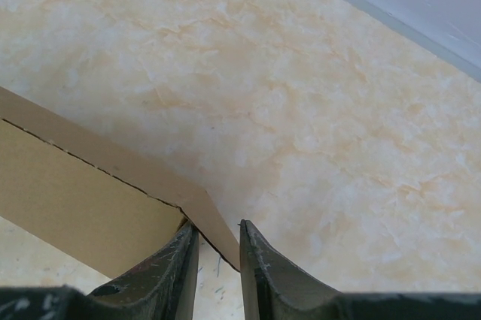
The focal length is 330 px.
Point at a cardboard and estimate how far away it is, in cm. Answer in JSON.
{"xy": [88, 194], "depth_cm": 17.8}
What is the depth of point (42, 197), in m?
0.181
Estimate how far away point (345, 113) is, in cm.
39.5
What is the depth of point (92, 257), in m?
0.181
